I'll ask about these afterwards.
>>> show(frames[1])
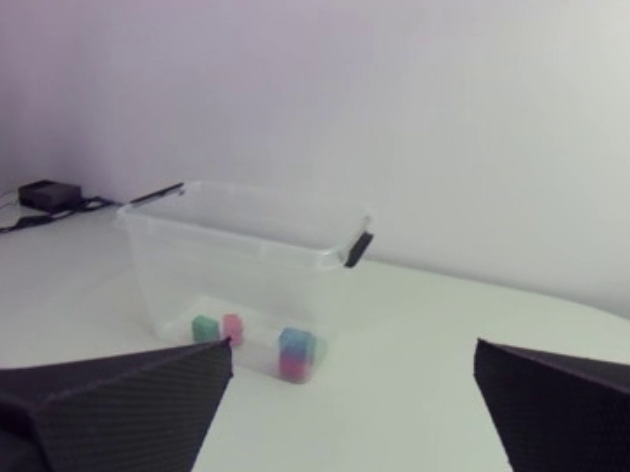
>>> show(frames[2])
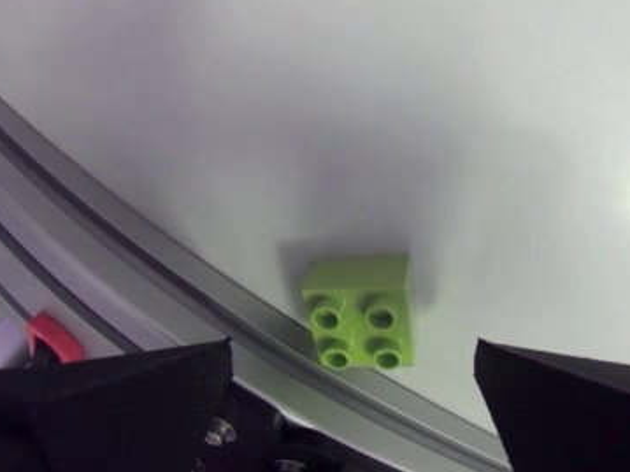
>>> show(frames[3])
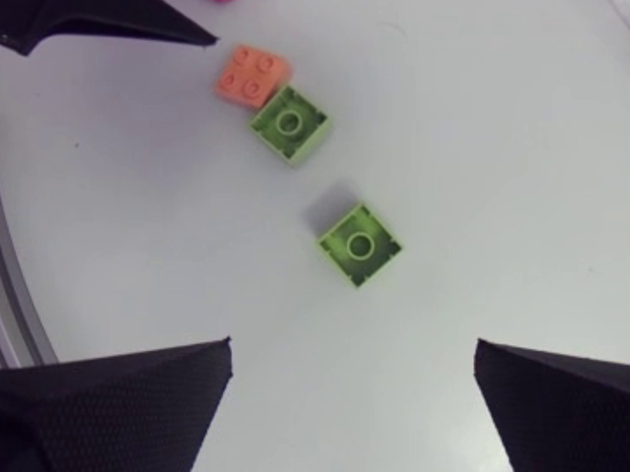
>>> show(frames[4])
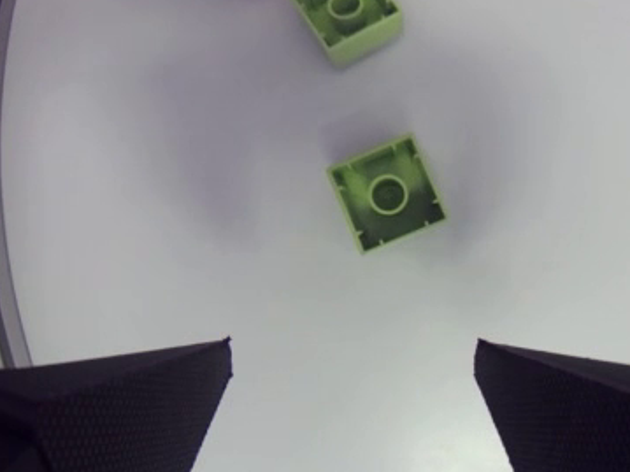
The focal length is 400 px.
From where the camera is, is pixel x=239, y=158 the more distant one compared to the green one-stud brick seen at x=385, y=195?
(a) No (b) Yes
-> b
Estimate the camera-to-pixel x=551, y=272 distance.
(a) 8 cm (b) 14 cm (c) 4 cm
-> b
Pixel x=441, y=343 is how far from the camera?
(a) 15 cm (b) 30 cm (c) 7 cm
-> a
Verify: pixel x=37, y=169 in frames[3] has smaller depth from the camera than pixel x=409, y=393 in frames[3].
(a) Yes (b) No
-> b
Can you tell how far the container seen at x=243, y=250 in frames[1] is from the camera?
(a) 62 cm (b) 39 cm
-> b
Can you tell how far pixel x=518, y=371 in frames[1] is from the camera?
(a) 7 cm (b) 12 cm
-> a
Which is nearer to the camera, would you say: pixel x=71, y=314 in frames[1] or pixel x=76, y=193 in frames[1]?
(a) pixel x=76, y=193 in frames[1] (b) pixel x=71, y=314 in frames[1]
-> b
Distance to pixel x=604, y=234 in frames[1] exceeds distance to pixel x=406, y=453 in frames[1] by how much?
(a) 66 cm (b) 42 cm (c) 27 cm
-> c
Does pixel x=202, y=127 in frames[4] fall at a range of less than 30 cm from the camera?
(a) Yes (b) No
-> a
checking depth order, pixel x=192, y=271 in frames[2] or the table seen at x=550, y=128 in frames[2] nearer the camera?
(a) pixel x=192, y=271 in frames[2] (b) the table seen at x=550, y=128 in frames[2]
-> b
